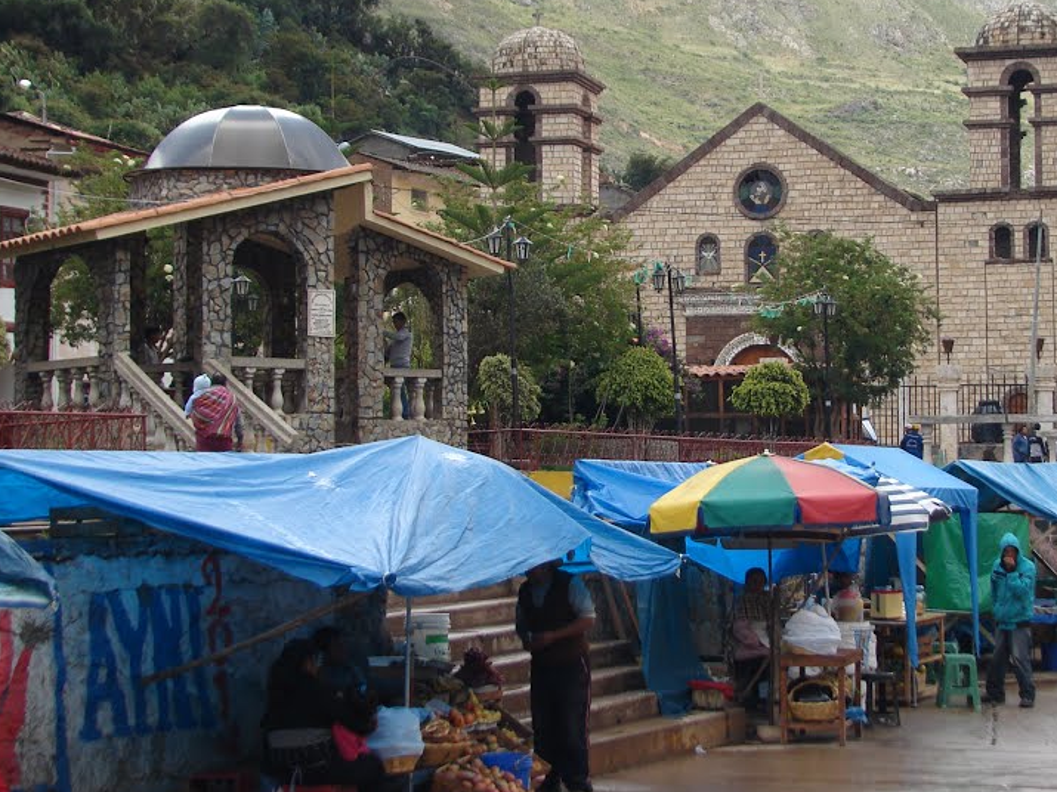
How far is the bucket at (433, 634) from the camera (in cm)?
1153.1
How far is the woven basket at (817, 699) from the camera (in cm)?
1425.8
